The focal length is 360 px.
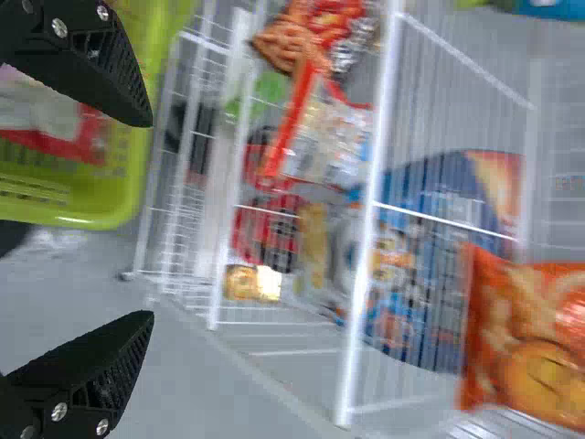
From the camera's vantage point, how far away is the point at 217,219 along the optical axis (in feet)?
2.804

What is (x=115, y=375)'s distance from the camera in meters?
0.118

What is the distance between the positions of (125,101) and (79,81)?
0.016 m

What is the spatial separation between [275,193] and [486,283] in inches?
14.97

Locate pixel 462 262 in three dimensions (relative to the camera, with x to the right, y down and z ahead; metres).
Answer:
(0.178, 0.049, 0.385)

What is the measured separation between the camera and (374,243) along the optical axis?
466 mm

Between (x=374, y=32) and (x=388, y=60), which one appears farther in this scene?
(x=374, y=32)

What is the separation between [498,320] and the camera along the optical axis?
1.085 feet

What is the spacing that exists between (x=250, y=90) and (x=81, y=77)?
0.452 metres

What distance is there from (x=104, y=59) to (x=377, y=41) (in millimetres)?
533

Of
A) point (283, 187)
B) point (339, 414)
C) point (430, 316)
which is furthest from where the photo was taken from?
point (283, 187)

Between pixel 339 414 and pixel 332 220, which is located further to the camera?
pixel 332 220

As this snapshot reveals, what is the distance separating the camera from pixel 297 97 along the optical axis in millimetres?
499

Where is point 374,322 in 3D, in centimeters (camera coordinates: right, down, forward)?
(9.9, 13.4, 46.0)

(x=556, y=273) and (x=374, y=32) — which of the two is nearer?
(x=556, y=273)

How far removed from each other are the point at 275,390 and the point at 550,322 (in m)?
0.250

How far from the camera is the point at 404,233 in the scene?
1.480 feet

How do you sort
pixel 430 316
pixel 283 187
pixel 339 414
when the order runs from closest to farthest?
pixel 339 414 → pixel 430 316 → pixel 283 187

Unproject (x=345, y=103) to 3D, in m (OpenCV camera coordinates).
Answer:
(0.075, -0.174, 0.550)

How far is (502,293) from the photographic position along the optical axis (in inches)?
13.19

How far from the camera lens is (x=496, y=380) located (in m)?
0.326

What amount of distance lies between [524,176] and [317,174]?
26.6 cm

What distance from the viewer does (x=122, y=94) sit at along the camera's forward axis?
119 millimetres
